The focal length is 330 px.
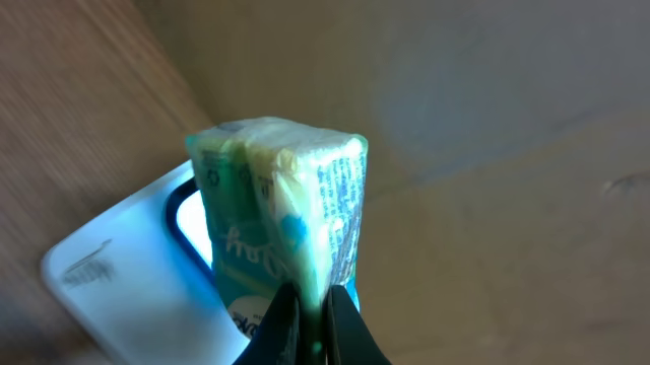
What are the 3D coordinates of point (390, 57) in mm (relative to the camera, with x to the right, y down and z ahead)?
(43, -78, 206)

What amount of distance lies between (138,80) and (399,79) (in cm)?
17.7

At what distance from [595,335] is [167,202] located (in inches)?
11.16

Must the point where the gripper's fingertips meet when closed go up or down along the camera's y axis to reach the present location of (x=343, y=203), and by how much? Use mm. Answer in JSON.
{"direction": "up", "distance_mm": 29}

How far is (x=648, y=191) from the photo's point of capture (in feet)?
0.58

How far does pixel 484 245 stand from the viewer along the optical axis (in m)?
0.23

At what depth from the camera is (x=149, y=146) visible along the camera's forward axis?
0.21 metres

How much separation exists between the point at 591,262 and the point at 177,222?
0.24 m

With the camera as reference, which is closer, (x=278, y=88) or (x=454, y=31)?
(x=454, y=31)

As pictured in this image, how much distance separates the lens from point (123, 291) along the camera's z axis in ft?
0.48

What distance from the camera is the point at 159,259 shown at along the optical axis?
0.13 meters

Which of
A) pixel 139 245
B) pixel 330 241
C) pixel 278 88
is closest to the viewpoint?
pixel 330 241

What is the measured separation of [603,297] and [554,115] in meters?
0.13

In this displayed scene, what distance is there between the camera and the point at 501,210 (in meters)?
0.21

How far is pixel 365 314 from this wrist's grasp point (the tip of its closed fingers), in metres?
0.23

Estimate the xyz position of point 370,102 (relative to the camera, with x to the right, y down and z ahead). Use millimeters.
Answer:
(33, -53, 224)

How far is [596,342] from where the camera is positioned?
22.5 centimetres

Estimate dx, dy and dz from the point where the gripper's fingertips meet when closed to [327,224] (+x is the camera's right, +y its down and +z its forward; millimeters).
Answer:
(2, -24, -13)

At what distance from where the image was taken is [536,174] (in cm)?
19.7

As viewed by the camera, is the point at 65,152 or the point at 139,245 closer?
the point at 139,245

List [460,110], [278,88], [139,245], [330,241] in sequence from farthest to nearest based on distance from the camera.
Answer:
1. [278,88]
2. [460,110]
3. [139,245]
4. [330,241]

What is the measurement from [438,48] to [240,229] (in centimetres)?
16.3

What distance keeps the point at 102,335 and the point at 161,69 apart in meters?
0.18

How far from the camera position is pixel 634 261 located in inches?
7.65

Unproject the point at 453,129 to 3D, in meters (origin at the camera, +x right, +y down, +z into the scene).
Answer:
(0.083, -0.033, 0.207)

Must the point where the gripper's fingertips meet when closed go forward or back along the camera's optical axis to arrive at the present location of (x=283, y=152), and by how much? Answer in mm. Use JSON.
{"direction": "back", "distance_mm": 19}

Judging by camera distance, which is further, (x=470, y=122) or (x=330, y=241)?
(x=470, y=122)
